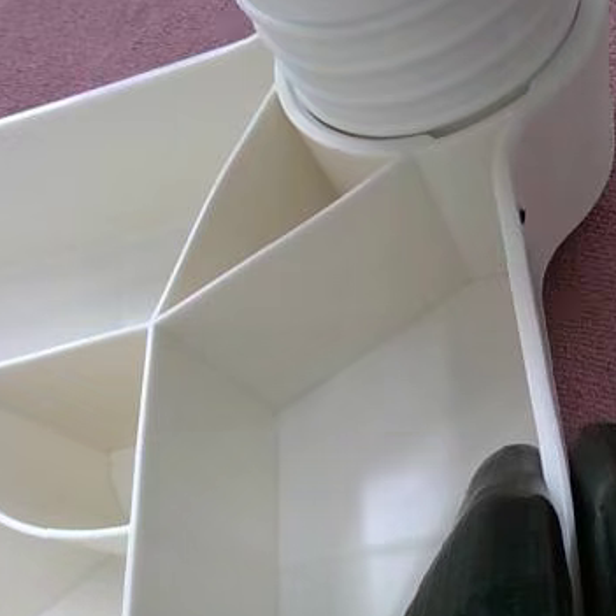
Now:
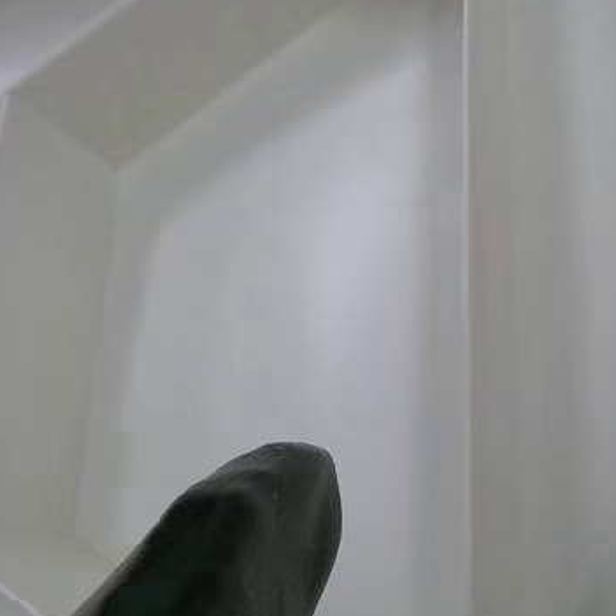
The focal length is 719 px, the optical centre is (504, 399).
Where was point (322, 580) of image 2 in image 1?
on the gripper
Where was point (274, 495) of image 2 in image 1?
on the gripper
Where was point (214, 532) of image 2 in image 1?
on the gripper
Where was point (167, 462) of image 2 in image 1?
out of view
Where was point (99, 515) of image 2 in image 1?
out of view
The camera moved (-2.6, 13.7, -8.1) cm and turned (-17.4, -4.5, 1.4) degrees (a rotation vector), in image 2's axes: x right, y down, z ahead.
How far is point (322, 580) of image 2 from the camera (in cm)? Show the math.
Same point in image 1: it moves with the camera, so can't triangulate
Estimated depth ~ 9.8 cm
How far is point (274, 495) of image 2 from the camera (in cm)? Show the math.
Same point in image 1: it moves with the camera, so can't triangulate
Estimated depth ~ 8.1 cm
